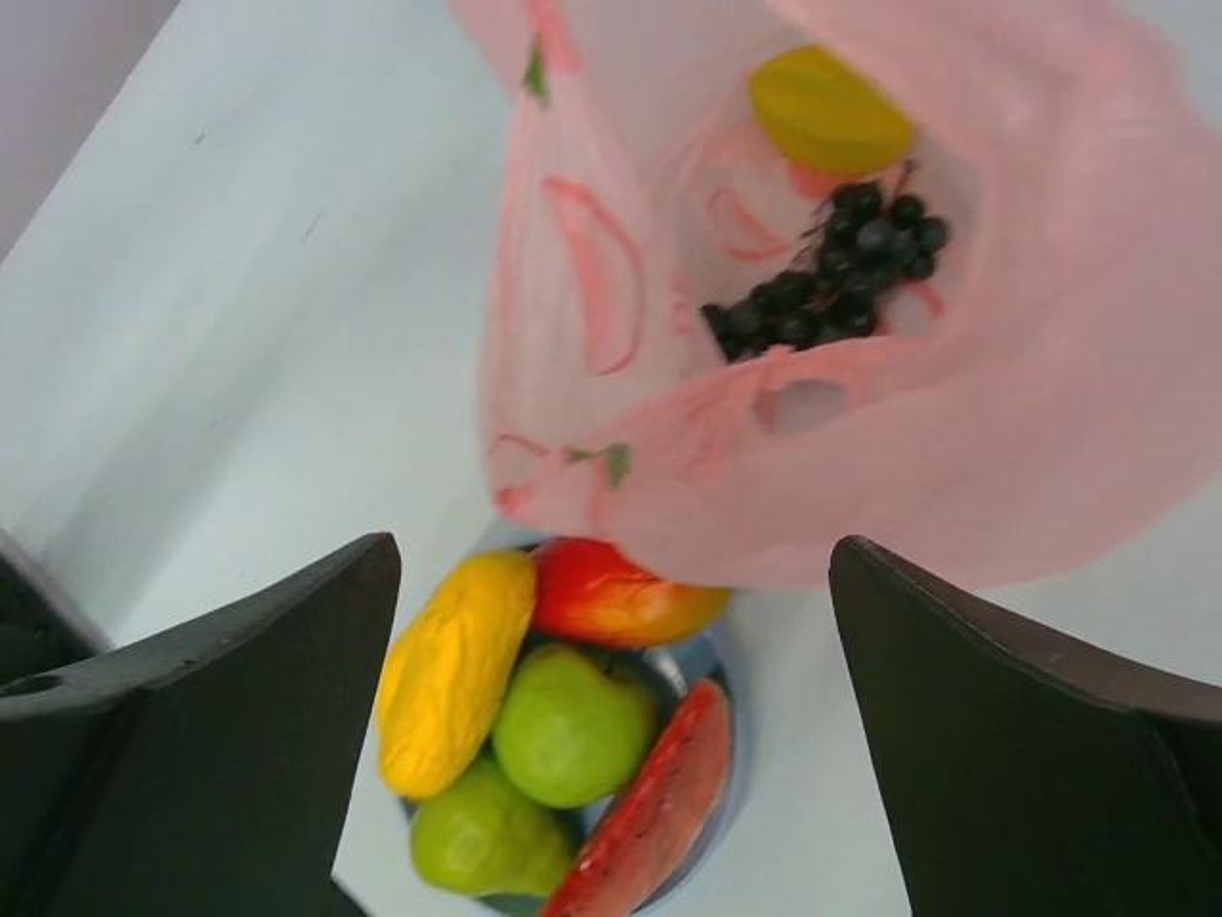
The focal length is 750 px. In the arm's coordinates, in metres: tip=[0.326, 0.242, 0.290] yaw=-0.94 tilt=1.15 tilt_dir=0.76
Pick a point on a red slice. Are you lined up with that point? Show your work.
Red slice: at (650, 812)
Spot straight below the gripper: (719, 591)
Gap right in the image ≈ -0.037 m
Gap up in the image ≈ -0.099 m
Image right, in the arm's axes = (cos(yaw), sin(yaw)) = (cos(-0.94), sin(-0.94)) = (0.590, -0.808)
Image up, in the arm's axes = (-sin(yaw), cos(yaw)) = (0.808, 0.590)
Move = gap right × image right + gap up × image up = -0.037 × (0.590, -0.808) + (-0.099) × (0.808, 0.590) = (-0.102, -0.029) m
Target = tip + move = (0.326, 0.242) + (-0.102, -0.029) = (0.224, 0.213) m
Distance to move = √((-0.102)² + (-0.029)²) = 0.106 m
Lined up (within 0.02 m)? 0.106 ≥ 0.02, so no
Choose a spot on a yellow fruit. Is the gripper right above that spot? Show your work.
Yellow fruit: at (831, 111)
Spot straight below the gripper: (719, 591)
Gap right in the image ≈ 0.068 m
Gap up in the image ≈ 0.256 m
Image right, in the arm's axes = (cos(yaw), sin(yaw)) = (cos(-0.94), sin(-0.94)) = (0.590, -0.808)
Image up, in the arm's axes = (-sin(yaw), cos(yaw)) = (0.808, 0.590)
Move = gap right × image right + gap up × image up = 0.068 × (0.590, -0.808) + 0.256 × (0.808, 0.590) = (0.247, 0.096) m
Target = tip + move = (0.326, 0.242) + (0.247, 0.096) = (0.573, 0.338) m
Distance to move = √(0.247² + 0.096²) = 0.265 m
Lined up (within 0.02 m)? 0.265 ≥ 0.02, so no
